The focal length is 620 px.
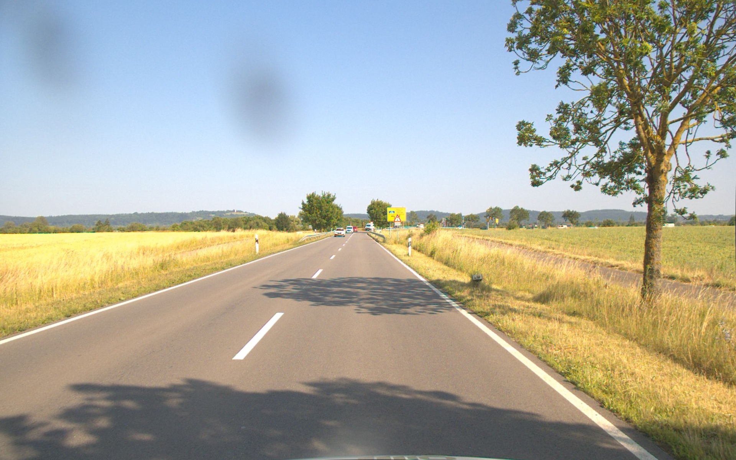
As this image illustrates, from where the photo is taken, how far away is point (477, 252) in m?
26.7

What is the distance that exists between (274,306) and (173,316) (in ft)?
7.01

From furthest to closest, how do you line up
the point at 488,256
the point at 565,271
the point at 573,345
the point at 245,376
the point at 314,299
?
the point at 488,256 > the point at 565,271 > the point at 314,299 > the point at 573,345 > the point at 245,376

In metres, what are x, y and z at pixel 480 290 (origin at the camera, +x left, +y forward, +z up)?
(-2.62, 15.23, -1.51)

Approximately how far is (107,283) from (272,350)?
442 inches

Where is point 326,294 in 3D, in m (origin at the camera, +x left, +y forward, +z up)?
(1.12, 14.36, -1.52)

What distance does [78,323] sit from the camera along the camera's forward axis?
32.5 feet

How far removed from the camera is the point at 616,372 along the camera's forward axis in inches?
251

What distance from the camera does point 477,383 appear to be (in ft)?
20.6

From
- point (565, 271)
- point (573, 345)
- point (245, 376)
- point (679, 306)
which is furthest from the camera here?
point (565, 271)

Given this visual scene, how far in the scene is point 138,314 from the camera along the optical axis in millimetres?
10882

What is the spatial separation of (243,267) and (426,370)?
18.2 metres

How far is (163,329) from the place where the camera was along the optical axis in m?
9.38

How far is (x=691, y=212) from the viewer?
30.8 ft

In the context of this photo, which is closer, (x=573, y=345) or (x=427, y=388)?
(x=427, y=388)

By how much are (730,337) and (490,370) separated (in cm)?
310

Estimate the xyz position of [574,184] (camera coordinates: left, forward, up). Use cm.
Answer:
(-435, 1340, 86)

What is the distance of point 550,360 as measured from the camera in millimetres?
7271

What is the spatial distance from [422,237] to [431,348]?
45.4 meters

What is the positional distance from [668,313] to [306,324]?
600 centimetres

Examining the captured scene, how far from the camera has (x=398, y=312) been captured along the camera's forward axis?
37.5 feet

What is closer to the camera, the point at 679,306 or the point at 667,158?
the point at 679,306

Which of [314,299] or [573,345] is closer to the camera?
[573,345]
